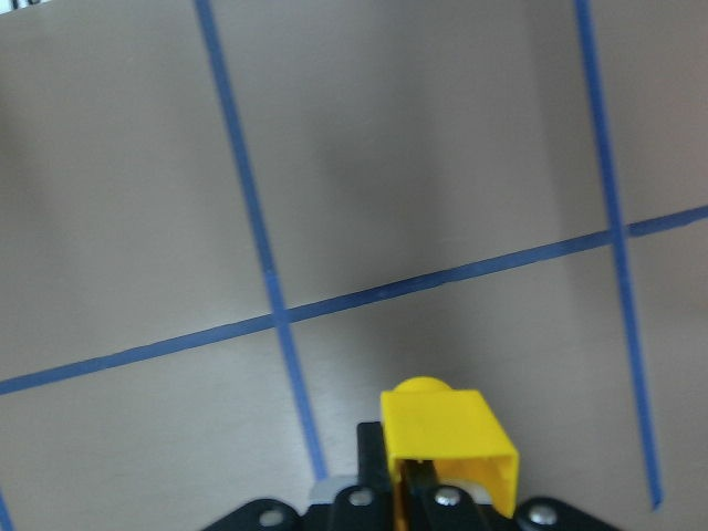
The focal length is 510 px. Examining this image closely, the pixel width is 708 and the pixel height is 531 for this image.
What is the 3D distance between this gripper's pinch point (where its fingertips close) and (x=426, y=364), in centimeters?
21.7

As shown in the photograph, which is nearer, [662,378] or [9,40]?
[9,40]

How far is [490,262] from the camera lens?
1.191ft

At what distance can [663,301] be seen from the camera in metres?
0.37

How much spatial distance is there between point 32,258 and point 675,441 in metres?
0.49

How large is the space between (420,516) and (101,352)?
328mm

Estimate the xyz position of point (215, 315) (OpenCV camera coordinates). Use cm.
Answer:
(-10.1, 3.4, 36.7)

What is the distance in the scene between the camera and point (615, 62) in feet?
1.13

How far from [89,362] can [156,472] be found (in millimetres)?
97

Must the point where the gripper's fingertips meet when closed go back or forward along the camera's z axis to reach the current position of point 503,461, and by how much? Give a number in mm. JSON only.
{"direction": "back", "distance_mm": 27}

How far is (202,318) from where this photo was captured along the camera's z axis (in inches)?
14.45

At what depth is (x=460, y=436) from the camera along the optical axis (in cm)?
13.8

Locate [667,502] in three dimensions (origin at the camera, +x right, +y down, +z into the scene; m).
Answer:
(0.239, 0.181, 0.392)

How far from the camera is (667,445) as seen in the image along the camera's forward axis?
1.263ft

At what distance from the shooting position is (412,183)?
0.35 metres

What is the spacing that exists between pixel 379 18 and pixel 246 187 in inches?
5.64

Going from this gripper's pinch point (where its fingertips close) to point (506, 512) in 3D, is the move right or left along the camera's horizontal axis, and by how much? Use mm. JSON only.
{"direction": "right", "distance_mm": 26}

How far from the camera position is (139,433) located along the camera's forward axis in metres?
0.38

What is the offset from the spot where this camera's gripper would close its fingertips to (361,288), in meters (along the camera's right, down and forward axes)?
(-0.009, -0.043, 0.205)

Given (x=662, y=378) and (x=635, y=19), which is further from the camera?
(x=662, y=378)

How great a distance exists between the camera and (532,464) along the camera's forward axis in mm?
386

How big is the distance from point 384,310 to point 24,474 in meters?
0.30

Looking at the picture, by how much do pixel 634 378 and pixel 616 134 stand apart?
177 millimetres

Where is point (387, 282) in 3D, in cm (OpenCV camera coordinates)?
(2.2, 1.1, 36.5)
